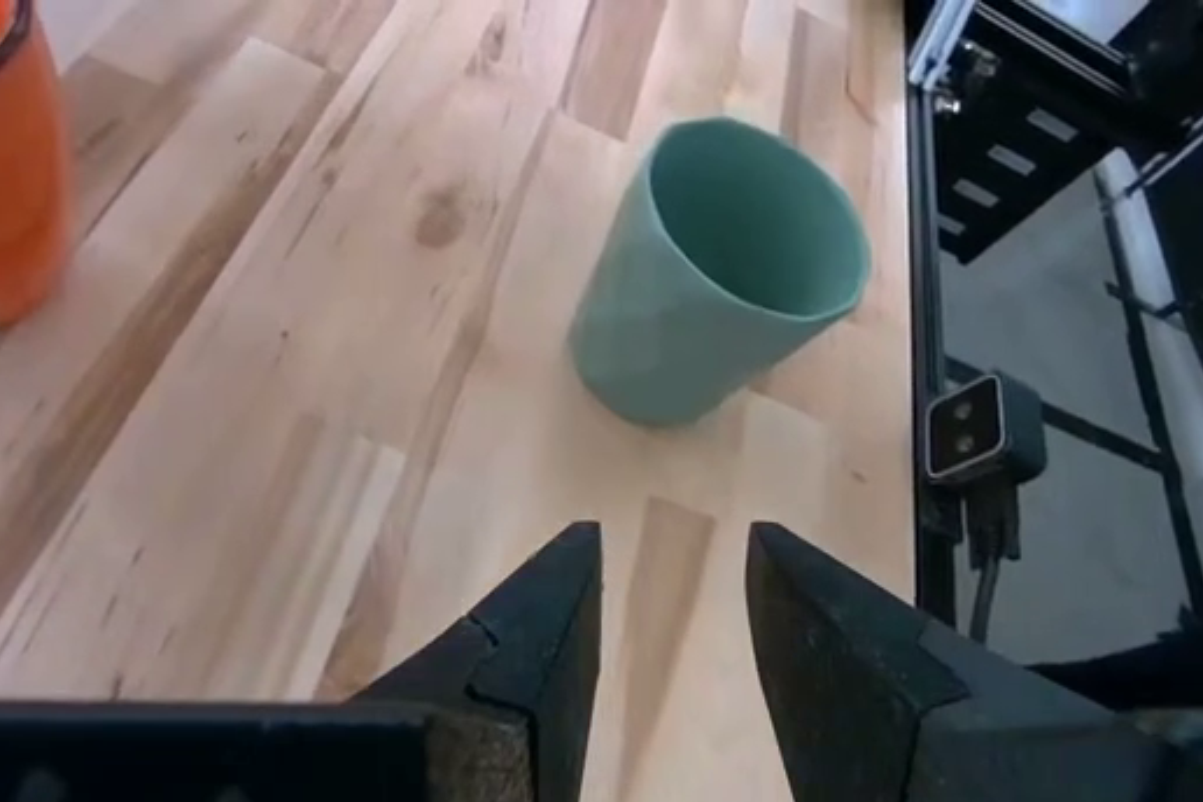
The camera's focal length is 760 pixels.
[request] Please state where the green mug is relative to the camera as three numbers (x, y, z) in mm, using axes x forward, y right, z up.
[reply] [309, 48, 82]
